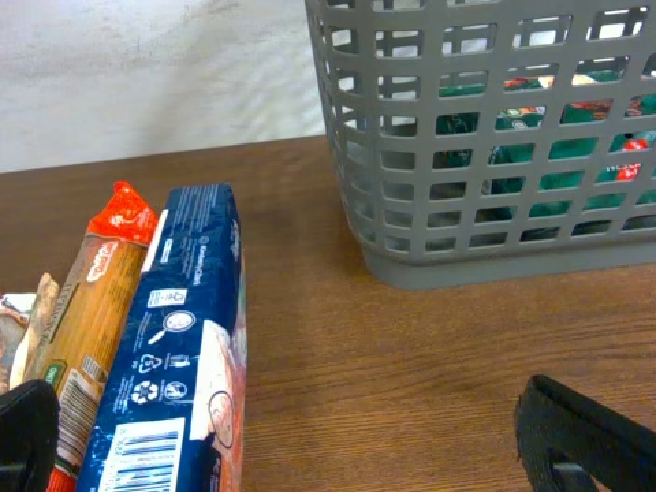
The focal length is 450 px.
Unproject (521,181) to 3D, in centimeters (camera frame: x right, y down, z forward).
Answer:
(12.5, -4.2, 29.3)

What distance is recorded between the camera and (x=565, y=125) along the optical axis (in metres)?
0.255

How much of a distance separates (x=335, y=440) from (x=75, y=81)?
0.528 m

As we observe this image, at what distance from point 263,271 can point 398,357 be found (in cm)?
14.2

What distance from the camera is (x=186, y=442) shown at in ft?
0.606

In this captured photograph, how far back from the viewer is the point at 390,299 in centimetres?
34.5

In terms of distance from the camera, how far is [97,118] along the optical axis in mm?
564

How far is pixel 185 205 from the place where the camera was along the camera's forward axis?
1.096ft

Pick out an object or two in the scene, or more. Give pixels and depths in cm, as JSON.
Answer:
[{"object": "orange packet", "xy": [97, 321], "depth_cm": 26.2}, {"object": "blue packet", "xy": [171, 357], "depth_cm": 22.0}]

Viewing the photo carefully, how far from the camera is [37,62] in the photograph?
1.687 feet

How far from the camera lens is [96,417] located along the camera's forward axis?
195mm

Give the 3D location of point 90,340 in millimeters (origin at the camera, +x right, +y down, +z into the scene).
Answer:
(-137, 55, 248)

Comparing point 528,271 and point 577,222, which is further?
point 528,271

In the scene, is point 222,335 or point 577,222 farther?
point 577,222

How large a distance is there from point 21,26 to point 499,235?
0.564 m

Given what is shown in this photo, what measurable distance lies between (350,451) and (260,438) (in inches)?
2.11

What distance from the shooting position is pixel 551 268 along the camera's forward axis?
0.349 meters

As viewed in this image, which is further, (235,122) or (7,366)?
(235,122)
